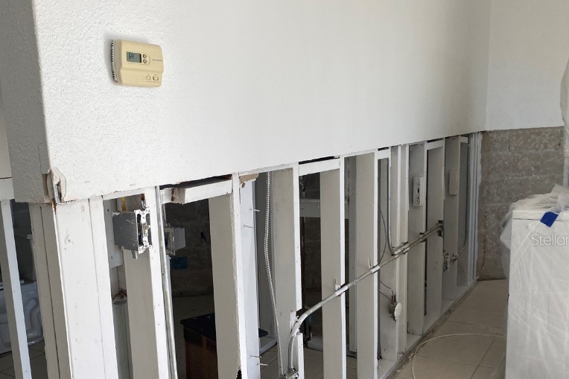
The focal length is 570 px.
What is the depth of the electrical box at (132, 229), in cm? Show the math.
Endpoints: (137, 209), (137, 254)
True span ≈ 11.6 cm
Span in the image = 254 − 209 = 45 px
Depth = focal length × true span / span in the image = 570 × 11.6 / 45 = 146.9 cm
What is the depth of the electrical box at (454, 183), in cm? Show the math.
Endpoints: (454, 170), (453, 195)
True span ≈ 18.6 cm
Span in the image = √((454 − 453)² + (195 − 170)²) = 25 px
Depth = focal length × true span / span in the image = 570 × 18.6 / 25 = 424.1 cm
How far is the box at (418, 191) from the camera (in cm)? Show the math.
Endpoints: (419, 176), (418, 207)
True span ≈ 18.6 cm
Span in the image = √((419 − 418)² + (207 − 176)²) = 31 px
Depth = focal length × true span / span in the image = 570 × 18.6 / 31 = 342.0 cm
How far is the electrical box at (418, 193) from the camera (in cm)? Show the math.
Endpoints: (418, 176), (418, 207)
True span ≈ 18.5 cm
Span in the image = 207 − 176 = 31 px
Depth = focal length × true span / span in the image = 570 × 18.5 / 31 = 340.2 cm
